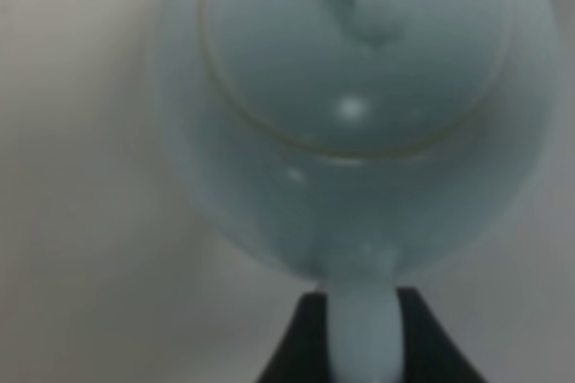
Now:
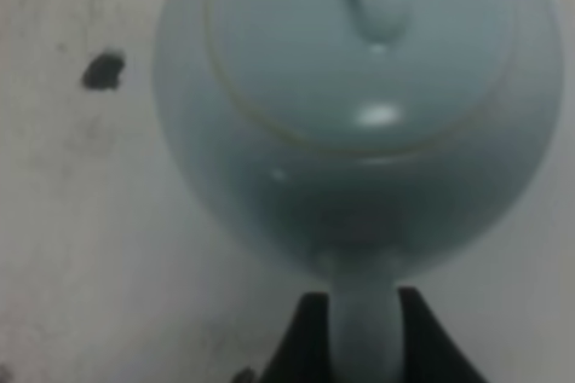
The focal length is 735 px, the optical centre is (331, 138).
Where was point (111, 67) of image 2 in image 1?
out of view
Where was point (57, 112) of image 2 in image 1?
out of view
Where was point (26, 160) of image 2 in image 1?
out of view
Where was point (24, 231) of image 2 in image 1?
out of view
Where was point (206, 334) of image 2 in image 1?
out of view
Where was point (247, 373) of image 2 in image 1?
out of view
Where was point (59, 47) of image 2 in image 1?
out of view
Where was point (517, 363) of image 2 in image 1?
out of view
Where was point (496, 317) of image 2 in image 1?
out of view
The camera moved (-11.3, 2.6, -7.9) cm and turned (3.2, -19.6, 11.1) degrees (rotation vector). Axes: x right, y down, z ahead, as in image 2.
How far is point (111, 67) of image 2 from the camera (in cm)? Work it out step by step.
Same point in image 1: out of view, so can't triangulate
Depth by eye ≈ 19.2 cm
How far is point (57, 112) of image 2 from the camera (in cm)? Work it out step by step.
Same point in image 1: out of view, so can't triangulate
Depth by eye ≈ 18.8 cm
